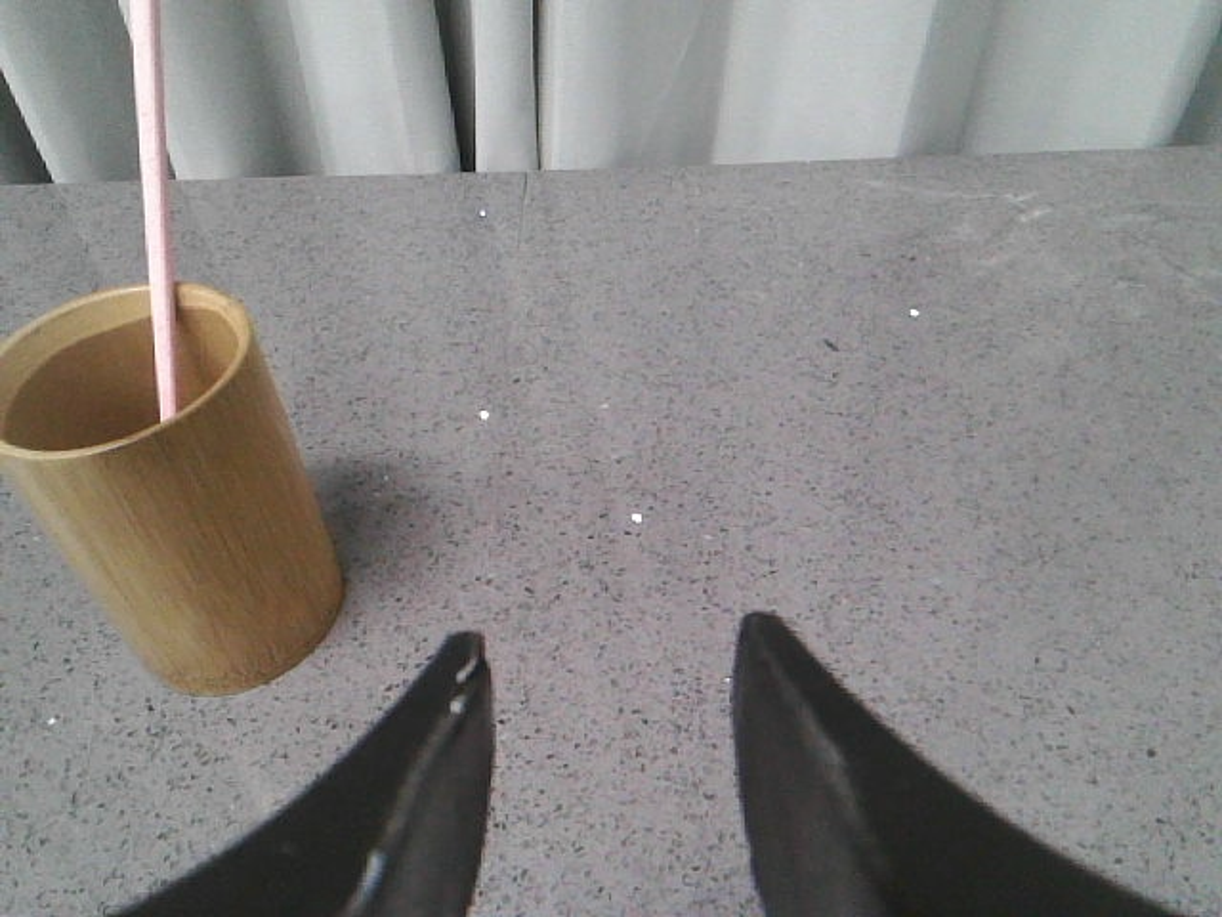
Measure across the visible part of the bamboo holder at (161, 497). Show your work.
Real size ≈ 14.7 cm
Opposite edges: (87, 297), (239, 693)
Size in the image = √((239 − 87)² + (693 − 297)²) = 424 px
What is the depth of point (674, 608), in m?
0.370
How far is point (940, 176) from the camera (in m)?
0.598
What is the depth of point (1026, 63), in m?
0.612
